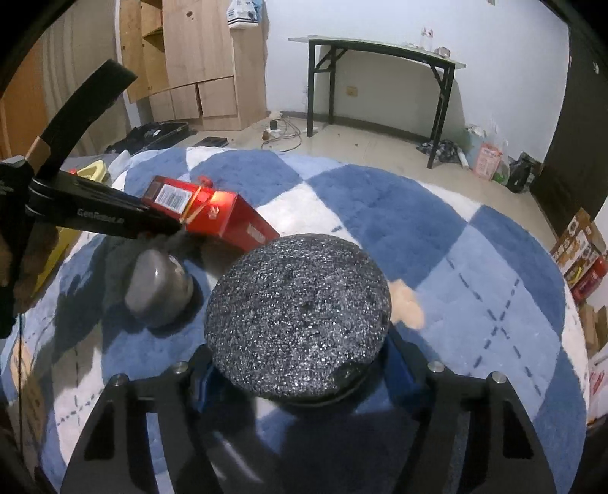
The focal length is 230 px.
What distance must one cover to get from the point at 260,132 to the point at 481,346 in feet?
5.803

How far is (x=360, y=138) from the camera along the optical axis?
1.469 metres

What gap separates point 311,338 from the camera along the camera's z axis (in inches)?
2.86

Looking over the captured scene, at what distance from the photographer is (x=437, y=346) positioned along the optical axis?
0.109 m

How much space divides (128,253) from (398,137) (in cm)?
191.0

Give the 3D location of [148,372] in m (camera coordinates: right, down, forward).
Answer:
(-0.094, 0.068, 0.105)

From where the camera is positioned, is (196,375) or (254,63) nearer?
(196,375)

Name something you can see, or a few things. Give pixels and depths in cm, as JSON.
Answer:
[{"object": "speckled black disc", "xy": [298, 315], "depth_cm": 7.7}]

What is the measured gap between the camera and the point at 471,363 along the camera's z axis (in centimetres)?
9.9

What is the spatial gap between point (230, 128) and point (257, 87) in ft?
1.412

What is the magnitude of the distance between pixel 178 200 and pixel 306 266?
0.092m

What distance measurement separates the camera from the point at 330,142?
1387mm

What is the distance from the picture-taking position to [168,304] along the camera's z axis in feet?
0.380

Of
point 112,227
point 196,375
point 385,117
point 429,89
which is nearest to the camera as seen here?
point 196,375

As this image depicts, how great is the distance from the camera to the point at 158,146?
1.332 metres

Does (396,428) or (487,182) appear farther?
(487,182)

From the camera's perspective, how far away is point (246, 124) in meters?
1.592

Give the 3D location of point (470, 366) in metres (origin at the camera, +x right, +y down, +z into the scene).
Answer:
(0.095, 0.061, 0.098)
